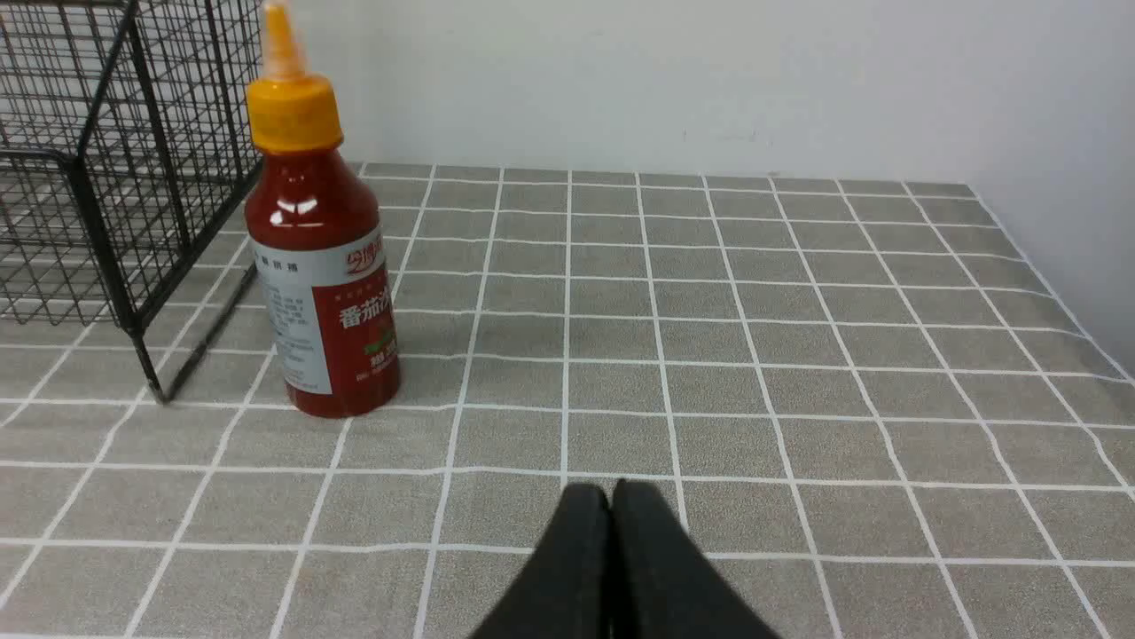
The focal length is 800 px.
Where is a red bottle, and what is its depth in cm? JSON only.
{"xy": [323, 285], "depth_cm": 33.1}
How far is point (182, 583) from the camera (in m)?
0.299
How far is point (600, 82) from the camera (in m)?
0.581
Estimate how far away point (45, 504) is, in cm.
32.4
